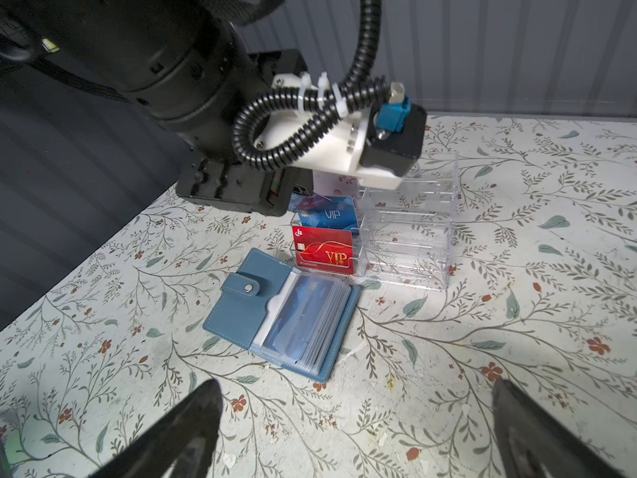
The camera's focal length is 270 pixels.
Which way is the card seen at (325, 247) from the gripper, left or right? left
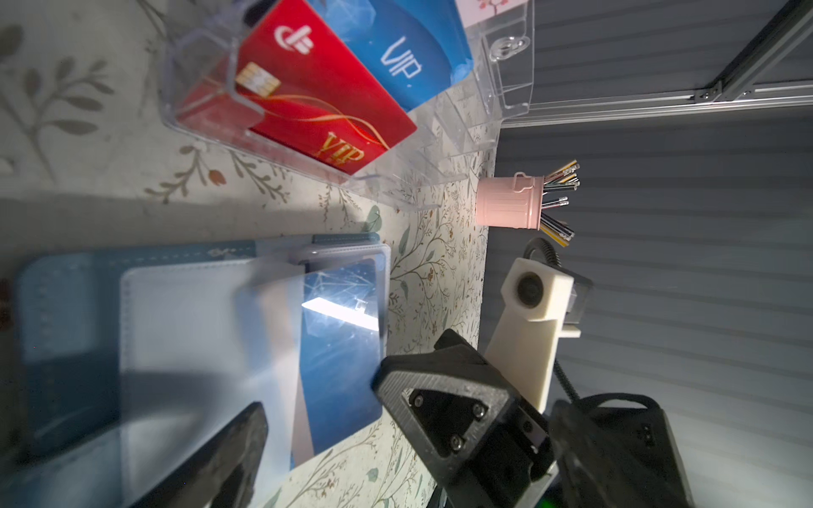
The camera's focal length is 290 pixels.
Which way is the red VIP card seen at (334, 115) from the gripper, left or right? left
